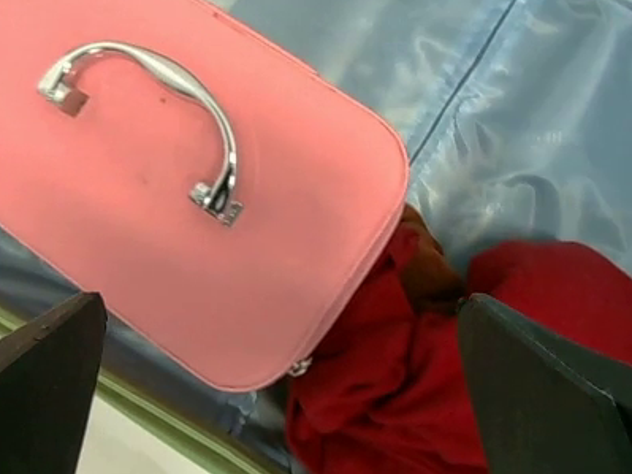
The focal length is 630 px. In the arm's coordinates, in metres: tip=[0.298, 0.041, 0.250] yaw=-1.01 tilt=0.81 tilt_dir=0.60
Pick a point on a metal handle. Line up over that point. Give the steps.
Metal handle: at (171, 73)
Where the gripper would land: (290, 261)
Offset right in the image ≈ -0.044 m
Offset up in the image ≈ 0.070 m
Image right, in the arm's axes = (cos(yaw), sin(yaw)) = (cos(-1.01), sin(-1.01)) = (0.532, -0.847)
Image up, in the arm's axes = (-sin(yaw), cos(yaw)) = (0.847, 0.532)
Move = offset right × image right + offset up × image up = -0.044 × (0.532, -0.847) + 0.070 × (0.847, 0.532) = (0.036, 0.075) m
New position = tip + move = (0.298, 0.041) + (0.036, 0.075) = (0.334, 0.116) m
Length of the move = √(0.036² + 0.075²) = 0.083 m
Lined up to begin with (within 0.02 m)? 0.083 ≥ 0.02, so no
